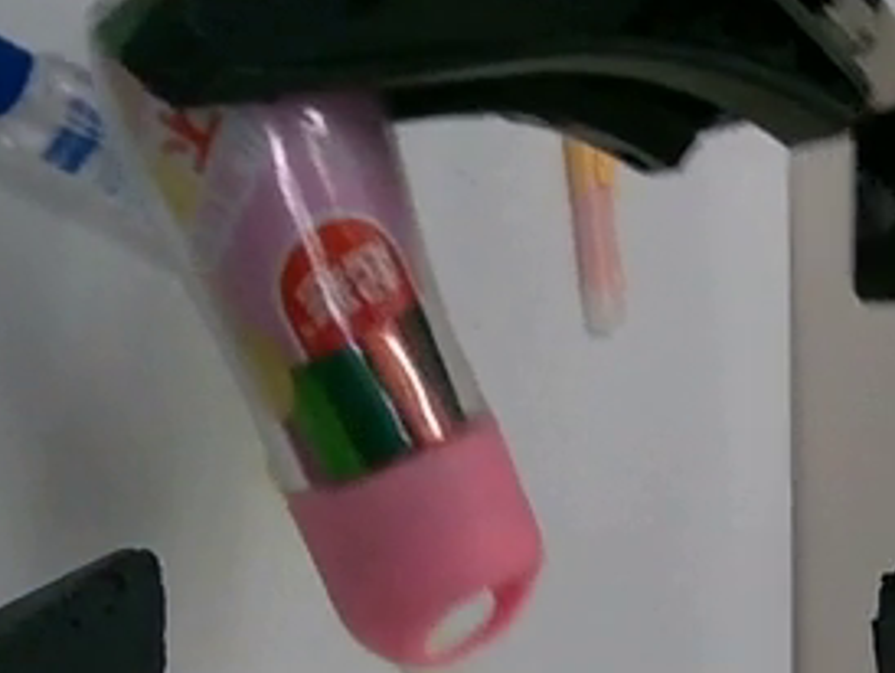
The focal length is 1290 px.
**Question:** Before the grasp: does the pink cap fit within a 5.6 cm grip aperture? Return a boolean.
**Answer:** true

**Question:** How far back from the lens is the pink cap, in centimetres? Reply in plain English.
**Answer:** The camera is 21.6 cm from the pink cap.

